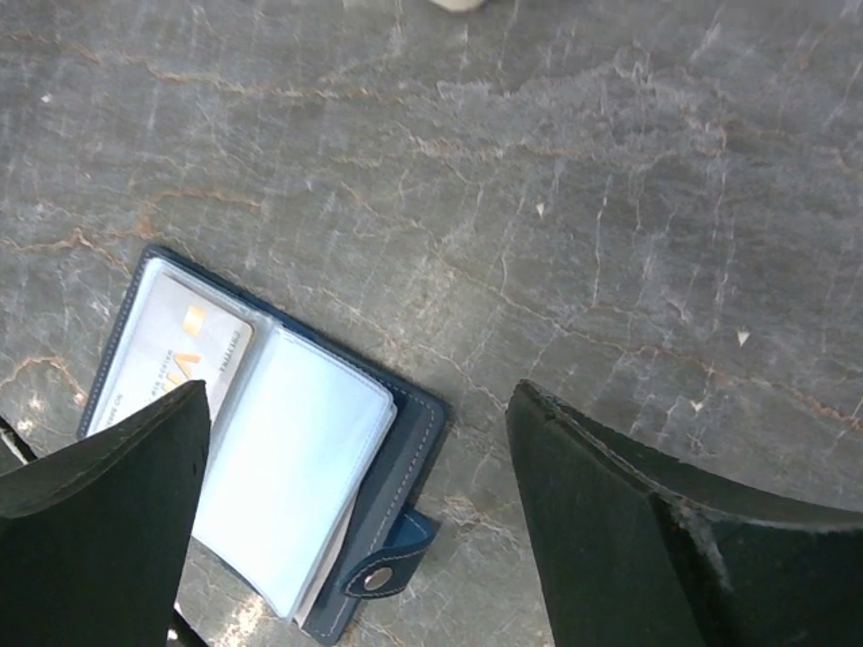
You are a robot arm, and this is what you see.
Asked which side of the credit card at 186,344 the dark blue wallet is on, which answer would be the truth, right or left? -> right
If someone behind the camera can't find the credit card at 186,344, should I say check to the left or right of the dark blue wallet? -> left
